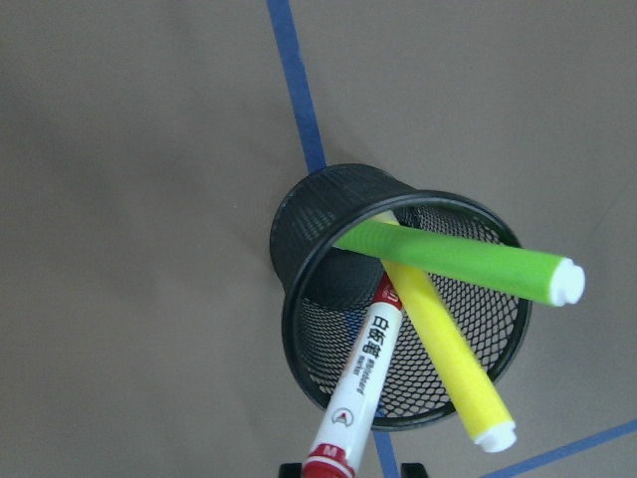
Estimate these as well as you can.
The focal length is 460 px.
The range from the camera to the point at (199, 112) is 22cm.
The camera sees the point at (256, 105) at a depth of 22cm.
Of the point at (543, 37) and the point at (73, 18), the camera is closer to the point at (73, 18).
Along the camera's viewing axis, the point at (166, 319) is 24cm out.
From the camera, the point at (89, 55) is more distant than the point at (443, 348) by 4cm.
From the point at (256, 105) to the point at (443, 348) it is 14cm.
